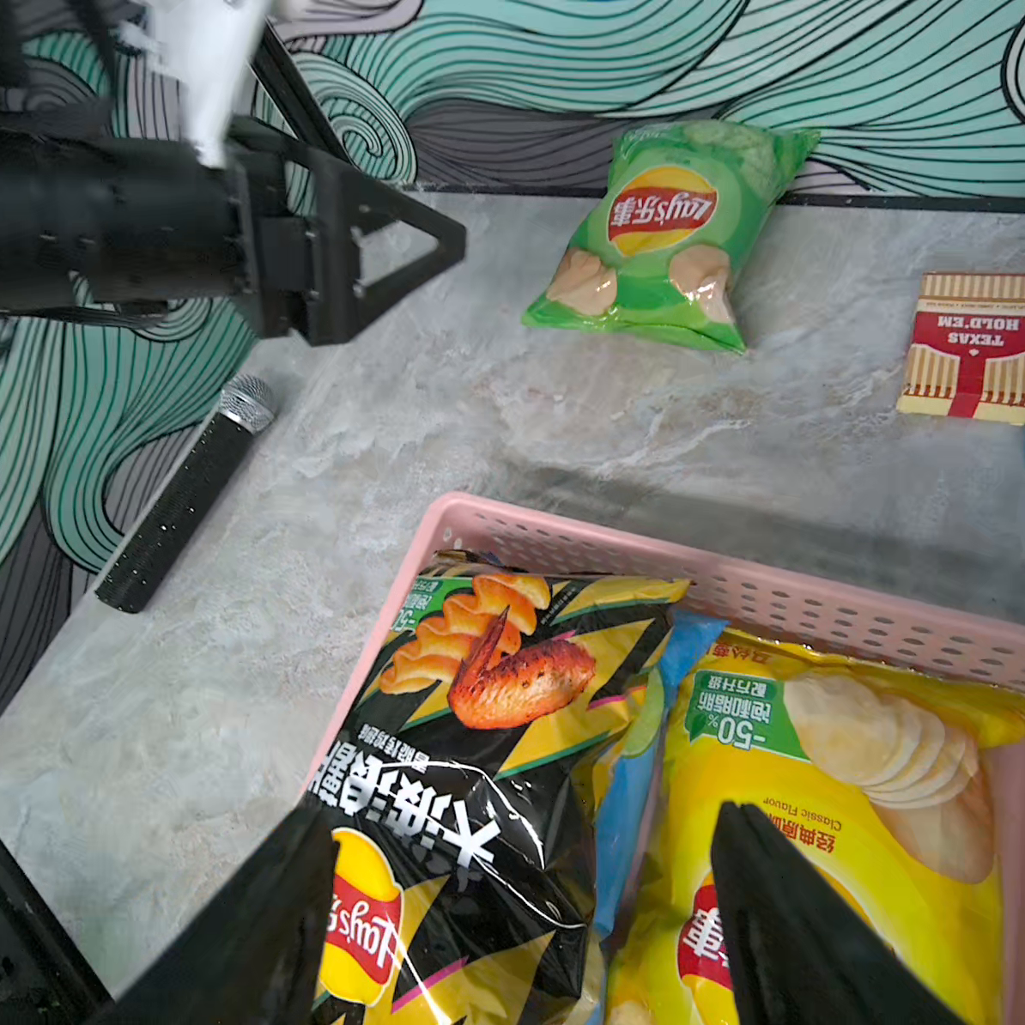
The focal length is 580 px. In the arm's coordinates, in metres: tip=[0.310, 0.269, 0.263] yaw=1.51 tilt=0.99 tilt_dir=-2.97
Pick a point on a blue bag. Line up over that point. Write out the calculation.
Blue bag: pixel (623, 803)
Spot straight below the gripper: (667, 841)
Error right in the picture ≈ -0.016 m
Error up in the picture ≈ 0.014 m
Picture right, in the arm's axes = (cos(yaw), sin(yaw)) = (cos(1.51), sin(1.51)) = (0.061, 0.998)
Picture up, in the arm's axes = (-sin(yaw), cos(yaw)) = (-0.998, 0.061)
Move = error right × picture right + error up × picture up = -0.016 × (0.061, 0.998) + 0.014 × (-0.998, 0.061) = (-0.015, -0.015) m
Goal = tip + move = (0.310, 0.269) + (-0.015, -0.015) = (0.295, 0.254) m
Length of the move = √((-0.015)² + (-0.015)²) = 0.021 m
Lined up before the move (within 0.02 m)? 0.021 ≥ 0.02, so no
